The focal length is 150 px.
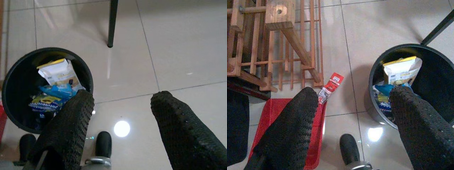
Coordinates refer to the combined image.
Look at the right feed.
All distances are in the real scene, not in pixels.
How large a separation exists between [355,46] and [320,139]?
1.468 ft

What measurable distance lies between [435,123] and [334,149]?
2.018 feet

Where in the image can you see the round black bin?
(443, 117)

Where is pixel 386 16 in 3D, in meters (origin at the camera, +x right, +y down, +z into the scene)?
(0.237, -0.352, 0.746)

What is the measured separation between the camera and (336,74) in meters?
0.682

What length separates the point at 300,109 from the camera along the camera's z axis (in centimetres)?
7.5

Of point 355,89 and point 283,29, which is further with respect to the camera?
point 355,89

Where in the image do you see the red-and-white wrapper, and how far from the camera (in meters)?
(330, 85), 0.660 meters

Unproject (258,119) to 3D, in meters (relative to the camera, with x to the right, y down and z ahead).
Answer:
(-0.355, 0.148, 0.635)

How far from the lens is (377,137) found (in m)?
0.620

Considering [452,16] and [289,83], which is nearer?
[452,16]

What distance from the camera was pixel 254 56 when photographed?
0.398 metres

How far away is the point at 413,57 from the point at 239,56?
19.66 inches

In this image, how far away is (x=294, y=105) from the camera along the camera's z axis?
76 mm

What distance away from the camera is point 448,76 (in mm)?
435

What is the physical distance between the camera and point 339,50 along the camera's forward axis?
0.710m

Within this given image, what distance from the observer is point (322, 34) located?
729 mm

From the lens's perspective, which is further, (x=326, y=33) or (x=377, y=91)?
(x=326, y=33)

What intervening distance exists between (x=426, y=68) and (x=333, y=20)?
19.60 inches
